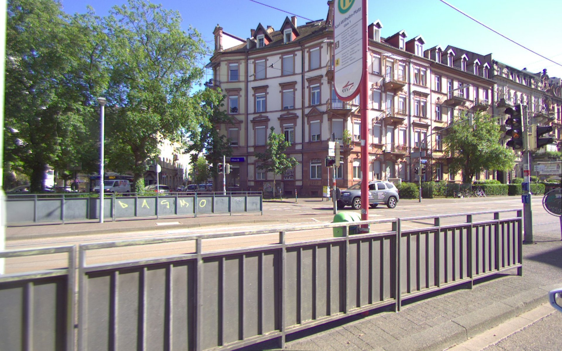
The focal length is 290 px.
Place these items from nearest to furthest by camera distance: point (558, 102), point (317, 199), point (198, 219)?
point (198, 219) < point (317, 199) < point (558, 102)

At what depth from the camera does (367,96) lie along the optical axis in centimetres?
297

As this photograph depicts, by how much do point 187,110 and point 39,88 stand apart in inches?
270

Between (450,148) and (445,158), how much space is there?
328cm

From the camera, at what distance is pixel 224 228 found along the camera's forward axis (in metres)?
9.28

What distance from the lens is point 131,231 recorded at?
8.67m

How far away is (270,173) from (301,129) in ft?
18.8

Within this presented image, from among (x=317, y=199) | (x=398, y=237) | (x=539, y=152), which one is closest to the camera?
(x=398, y=237)

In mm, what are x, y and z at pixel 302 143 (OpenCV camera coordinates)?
(2065, -3441, 30224)

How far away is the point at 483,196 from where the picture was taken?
95.0 ft

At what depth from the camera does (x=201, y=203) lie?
1167cm

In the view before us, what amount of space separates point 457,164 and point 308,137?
17957mm

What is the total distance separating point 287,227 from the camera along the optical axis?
9.78 m

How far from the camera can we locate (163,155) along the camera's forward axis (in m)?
67.4

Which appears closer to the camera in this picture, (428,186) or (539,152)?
(428,186)

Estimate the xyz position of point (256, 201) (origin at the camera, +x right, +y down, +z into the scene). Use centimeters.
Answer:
(-118, 102, 1266)

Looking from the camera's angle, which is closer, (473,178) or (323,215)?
(323,215)

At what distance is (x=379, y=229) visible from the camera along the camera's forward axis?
9.20 meters

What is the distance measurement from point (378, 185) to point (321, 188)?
8.01 m

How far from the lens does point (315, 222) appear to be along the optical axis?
10.7m

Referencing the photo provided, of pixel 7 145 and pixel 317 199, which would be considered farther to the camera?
pixel 317 199

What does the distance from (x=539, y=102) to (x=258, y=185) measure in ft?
176

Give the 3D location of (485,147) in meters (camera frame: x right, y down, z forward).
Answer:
(22.22, -3.19, 31.66)
